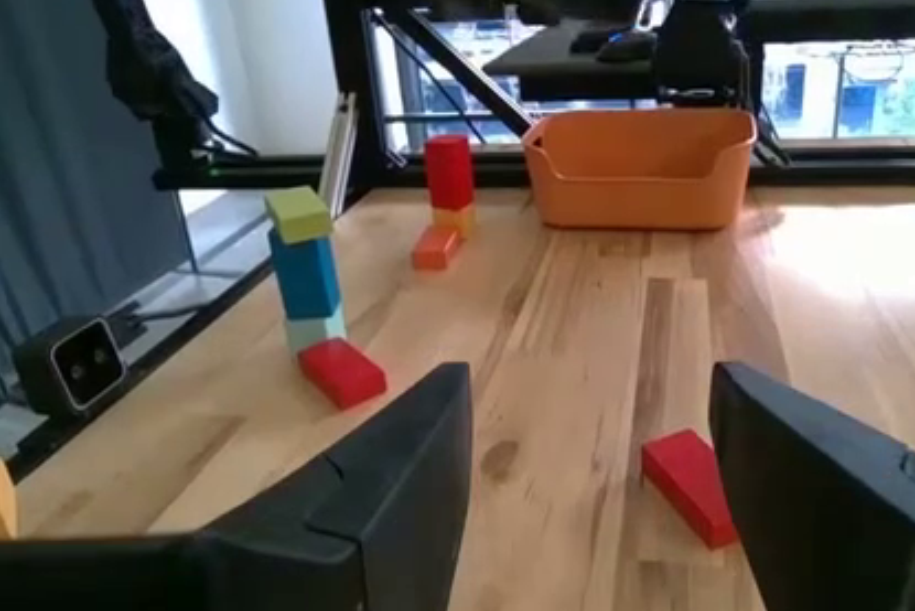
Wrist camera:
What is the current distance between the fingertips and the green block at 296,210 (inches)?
13.8 in

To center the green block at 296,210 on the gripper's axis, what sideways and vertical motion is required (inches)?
Left by 6.0 in, down by 2.4 in

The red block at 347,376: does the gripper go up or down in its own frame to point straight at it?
Down

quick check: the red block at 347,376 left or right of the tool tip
Left

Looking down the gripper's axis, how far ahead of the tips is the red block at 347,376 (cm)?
27.9 cm

